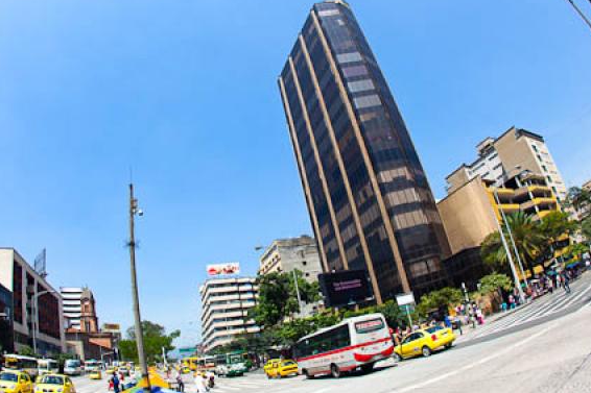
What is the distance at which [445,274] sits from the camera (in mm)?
61415

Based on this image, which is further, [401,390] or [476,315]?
[476,315]

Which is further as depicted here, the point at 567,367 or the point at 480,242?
the point at 480,242

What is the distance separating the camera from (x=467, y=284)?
60.7m

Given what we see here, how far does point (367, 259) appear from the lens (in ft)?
225

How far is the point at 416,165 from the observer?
227 feet

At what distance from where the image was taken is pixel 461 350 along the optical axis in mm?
17101

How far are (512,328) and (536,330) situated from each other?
6.10m

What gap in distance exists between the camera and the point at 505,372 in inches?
312

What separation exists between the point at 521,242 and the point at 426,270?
13.3 metres

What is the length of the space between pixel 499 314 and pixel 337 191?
39946 mm

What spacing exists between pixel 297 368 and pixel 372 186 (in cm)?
3659

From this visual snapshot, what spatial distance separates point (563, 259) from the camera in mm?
65054

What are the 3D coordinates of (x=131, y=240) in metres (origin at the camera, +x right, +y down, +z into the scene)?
(-8.75, 2.30, 22.83)

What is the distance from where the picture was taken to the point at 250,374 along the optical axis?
52.1 meters

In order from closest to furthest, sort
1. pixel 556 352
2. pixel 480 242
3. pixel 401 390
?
pixel 556 352
pixel 401 390
pixel 480 242

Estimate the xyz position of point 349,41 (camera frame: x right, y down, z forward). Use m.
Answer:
(9.92, -28.63, 76.84)

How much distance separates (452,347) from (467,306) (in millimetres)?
23308

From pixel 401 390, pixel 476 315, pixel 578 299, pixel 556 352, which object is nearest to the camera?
pixel 556 352

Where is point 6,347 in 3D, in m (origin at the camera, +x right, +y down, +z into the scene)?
(-42.93, 22.41, 64.44)

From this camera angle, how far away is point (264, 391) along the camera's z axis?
804 inches

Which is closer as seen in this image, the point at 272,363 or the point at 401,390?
the point at 401,390

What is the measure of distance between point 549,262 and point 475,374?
251 ft
